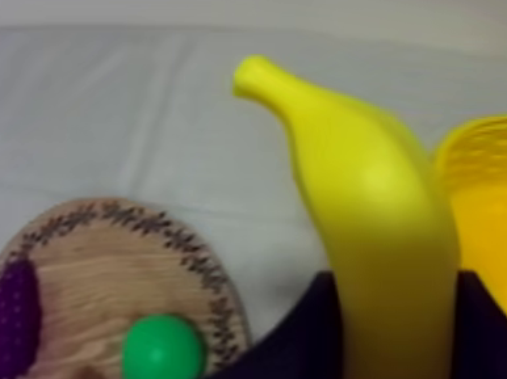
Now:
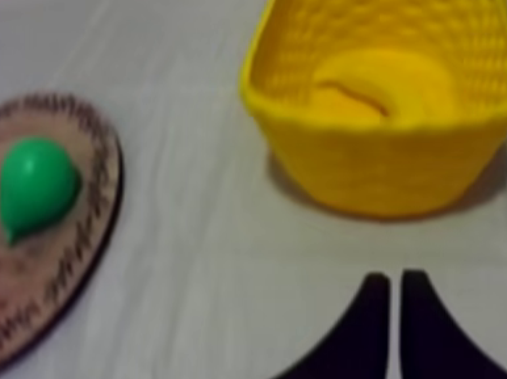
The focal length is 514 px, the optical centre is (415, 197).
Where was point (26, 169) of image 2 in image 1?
[155, 358]
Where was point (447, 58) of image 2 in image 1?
out of view
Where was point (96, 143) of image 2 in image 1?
[210, 292]
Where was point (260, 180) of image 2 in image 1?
hidden
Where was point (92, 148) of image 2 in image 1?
[206, 298]
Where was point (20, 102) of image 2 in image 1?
[97, 210]
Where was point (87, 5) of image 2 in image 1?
[146, 45]
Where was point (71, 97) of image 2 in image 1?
[165, 218]
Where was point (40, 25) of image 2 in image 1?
[90, 67]
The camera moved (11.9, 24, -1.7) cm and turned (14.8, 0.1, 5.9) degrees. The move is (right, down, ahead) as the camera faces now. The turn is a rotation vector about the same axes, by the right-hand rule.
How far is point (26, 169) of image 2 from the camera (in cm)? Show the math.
Same point in image 1: (155, 358)
Lens distortion: too large to triangulate
Estimated depth: about 29.9 cm
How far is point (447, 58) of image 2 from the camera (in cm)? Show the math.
Same point in image 1: out of view, so can't triangulate
Estimated depth: about 45.9 cm
